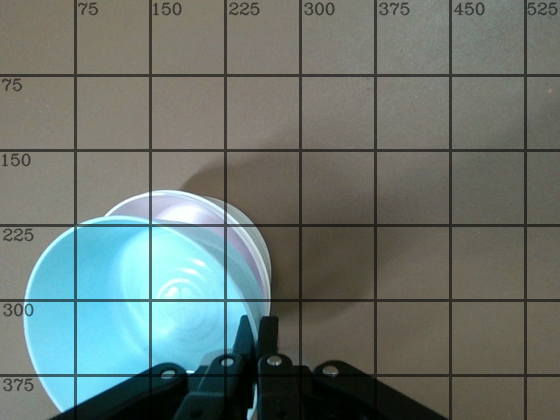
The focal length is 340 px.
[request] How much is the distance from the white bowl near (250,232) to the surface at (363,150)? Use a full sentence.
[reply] The direct distance between the white bowl near (250,232) and the surface at (363,150) works out to 86 mm.
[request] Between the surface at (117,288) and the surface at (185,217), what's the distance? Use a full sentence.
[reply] The actual distance between the surface at (117,288) and the surface at (185,217) is close to 58 mm.
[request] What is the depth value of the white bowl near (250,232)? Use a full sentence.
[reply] The camera is separated from the white bowl near (250,232) by 216 mm.
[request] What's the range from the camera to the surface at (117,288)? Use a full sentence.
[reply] The depth of the surface at (117,288) is 180 mm.
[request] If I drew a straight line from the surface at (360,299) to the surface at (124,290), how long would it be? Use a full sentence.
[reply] Going straight from the surface at (360,299) to the surface at (124,290) covers 142 mm.
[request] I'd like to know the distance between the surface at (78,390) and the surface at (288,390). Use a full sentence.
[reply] The surface at (78,390) and the surface at (288,390) sit about 122 mm from each other.
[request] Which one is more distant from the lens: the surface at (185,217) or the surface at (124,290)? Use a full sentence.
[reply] Between the surface at (124,290) and the surface at (185,217), the one that lies farther from the camera is the surface at (185,217).
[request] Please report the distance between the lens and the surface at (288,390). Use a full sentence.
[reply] The surface at (288,390) has a depth from the camera of 95 mm.
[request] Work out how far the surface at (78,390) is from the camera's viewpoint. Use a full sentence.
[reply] The surface at (78,390) sits 159 mm from the camera.
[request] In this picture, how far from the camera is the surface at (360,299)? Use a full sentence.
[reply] The surface at (360,299) lies at roughly 220 mm from the camera.
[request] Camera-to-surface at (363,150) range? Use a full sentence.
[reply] The distance between the lens and the surface at (363,150) is 204 mm.
